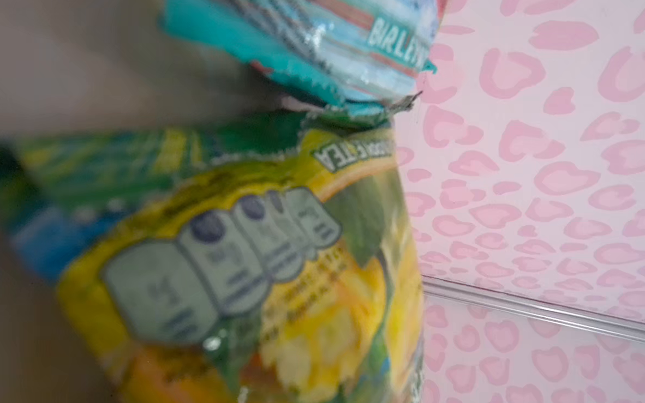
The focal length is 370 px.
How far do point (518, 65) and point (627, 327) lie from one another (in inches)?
27.79

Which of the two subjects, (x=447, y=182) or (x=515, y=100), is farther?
(x=447, y=182)

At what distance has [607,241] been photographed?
1.922ft

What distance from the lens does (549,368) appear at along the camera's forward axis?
0.771 metres

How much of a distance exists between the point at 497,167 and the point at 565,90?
0.133 m

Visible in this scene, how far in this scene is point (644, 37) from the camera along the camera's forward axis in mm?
338

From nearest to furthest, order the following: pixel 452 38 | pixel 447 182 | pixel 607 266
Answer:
pixel 452 38, pixel 447 182, pixel 607 266

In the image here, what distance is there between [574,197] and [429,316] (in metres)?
0.424

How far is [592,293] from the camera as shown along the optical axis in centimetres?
72.6

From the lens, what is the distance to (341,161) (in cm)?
8.2

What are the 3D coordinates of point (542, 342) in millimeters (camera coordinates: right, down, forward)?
(484, 292, 796)

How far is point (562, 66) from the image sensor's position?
14.78 inches

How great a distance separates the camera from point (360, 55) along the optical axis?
0.245ft

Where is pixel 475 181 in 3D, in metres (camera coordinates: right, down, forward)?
(0.223, -0.026, 0.545)

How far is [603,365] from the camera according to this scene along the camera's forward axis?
76.5 centimetres

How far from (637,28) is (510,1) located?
110 millimetres

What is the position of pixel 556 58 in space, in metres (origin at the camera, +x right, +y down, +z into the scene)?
(0.227, -0.128, 0.370)

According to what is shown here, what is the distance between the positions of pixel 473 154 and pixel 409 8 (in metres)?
0.461

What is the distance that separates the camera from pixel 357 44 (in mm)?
72

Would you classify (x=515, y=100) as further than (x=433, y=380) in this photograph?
No

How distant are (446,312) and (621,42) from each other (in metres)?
0.627

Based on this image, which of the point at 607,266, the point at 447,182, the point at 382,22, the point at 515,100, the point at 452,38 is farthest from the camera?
the point at 607,266
